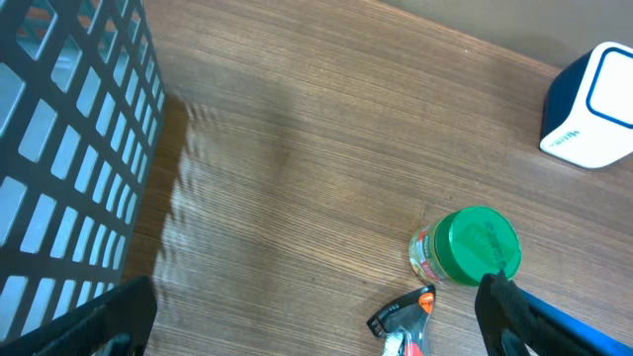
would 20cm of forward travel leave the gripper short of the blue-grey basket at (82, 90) no
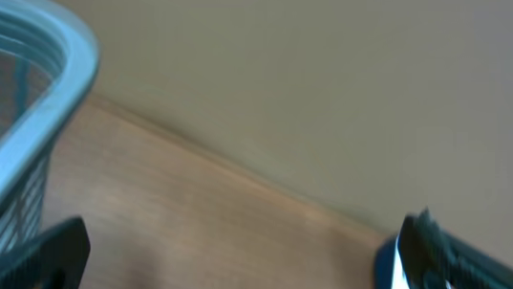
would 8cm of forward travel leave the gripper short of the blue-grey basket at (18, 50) yes
